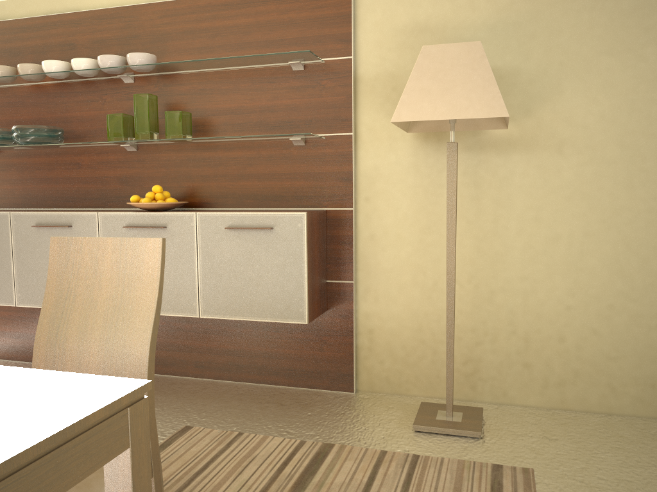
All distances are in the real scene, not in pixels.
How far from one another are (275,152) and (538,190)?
56.0 inches

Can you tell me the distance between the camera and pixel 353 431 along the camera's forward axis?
271 centimetres

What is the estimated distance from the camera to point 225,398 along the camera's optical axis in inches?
124

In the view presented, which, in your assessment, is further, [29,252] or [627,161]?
[29,252]

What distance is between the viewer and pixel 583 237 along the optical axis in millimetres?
2830

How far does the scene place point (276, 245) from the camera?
9.48 ft

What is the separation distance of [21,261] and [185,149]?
1173mm

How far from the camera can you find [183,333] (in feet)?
11.5

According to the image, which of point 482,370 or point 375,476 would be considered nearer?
point 375,476

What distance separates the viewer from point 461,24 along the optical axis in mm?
2902

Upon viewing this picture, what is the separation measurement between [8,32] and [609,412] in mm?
4190

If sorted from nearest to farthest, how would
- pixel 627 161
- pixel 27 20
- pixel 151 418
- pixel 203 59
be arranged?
pixel 151 418 < pixel 627 161 < pixel 203 59 < pixel 27 20

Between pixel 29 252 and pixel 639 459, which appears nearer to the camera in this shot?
pixel 639 459

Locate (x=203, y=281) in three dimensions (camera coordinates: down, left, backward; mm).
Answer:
(190, 669, -3032)

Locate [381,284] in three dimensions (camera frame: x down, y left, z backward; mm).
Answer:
(211, -293, -3147)

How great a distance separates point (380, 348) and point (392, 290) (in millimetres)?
336

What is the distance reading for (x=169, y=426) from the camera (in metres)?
2.78

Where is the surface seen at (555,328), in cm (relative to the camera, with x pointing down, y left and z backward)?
(42, -116, -291)

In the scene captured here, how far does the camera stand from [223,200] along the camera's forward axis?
3.33 m

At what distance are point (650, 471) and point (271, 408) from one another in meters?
1.75

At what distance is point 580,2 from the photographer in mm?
2738

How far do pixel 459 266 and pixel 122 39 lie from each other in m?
2.40

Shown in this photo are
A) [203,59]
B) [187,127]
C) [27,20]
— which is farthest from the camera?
[27,20]
